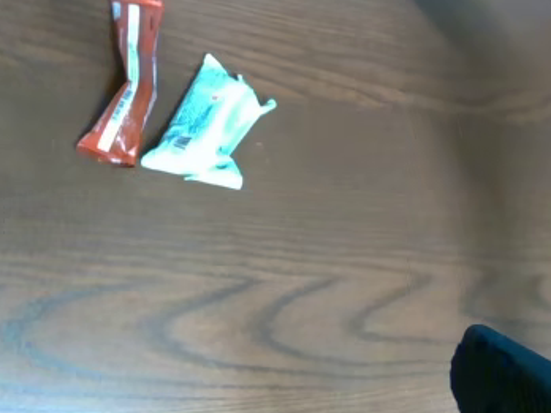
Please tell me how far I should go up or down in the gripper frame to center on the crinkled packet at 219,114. down: 3.2 in
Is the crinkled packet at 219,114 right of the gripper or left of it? right
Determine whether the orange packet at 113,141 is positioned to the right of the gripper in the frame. no
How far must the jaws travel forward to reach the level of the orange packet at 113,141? roughly 12.9 in
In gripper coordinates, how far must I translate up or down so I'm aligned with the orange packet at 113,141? down: 3.8 in
